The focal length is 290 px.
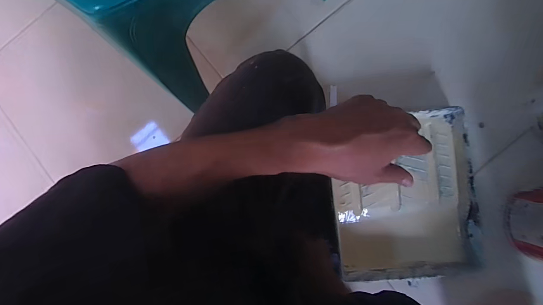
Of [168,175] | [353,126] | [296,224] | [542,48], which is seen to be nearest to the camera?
[353,126]

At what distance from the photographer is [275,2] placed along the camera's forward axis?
0.631 metres

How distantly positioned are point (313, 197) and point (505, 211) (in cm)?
41.2

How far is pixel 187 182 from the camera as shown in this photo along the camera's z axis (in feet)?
0.903

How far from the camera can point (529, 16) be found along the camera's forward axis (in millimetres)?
624

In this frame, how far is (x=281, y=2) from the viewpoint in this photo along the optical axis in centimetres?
63.3

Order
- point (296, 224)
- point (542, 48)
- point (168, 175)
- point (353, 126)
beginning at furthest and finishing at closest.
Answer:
point (542, 48), point (296, 224), point (168, 175), point (353, 126)

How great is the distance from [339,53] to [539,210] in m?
0.593

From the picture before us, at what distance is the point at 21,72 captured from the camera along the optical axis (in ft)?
2.391

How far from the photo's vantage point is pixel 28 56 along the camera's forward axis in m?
0.733

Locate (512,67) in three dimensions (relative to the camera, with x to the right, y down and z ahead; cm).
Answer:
(60.3, -21.4, 71.3)

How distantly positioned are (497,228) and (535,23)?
0.445 meters

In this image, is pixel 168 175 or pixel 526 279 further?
pixel 526 279

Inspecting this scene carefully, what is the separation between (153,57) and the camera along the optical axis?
0.351m

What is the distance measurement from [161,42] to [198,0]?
0.067 m

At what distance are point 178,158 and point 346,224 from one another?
45.5 cm

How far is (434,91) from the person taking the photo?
672mm

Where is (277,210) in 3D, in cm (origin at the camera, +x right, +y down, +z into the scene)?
(1.0, 10.8, 53.2)

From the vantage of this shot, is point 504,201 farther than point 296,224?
Yes

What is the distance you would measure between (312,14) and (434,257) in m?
0.590

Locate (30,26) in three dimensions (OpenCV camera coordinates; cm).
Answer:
(-62.2, -32.7, 73.8)

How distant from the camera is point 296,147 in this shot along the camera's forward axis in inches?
9.39

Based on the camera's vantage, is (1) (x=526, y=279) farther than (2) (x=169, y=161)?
Yes
